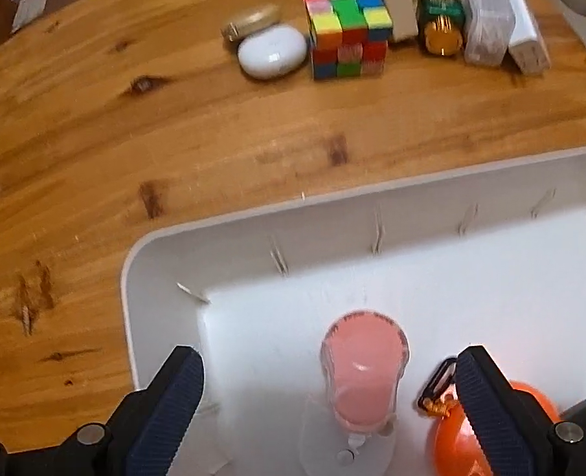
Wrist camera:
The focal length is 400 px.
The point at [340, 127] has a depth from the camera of twenty-seven centimetres.
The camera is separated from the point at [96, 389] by twenty-three centimetres.
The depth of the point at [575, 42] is twenty-eight centimetres.
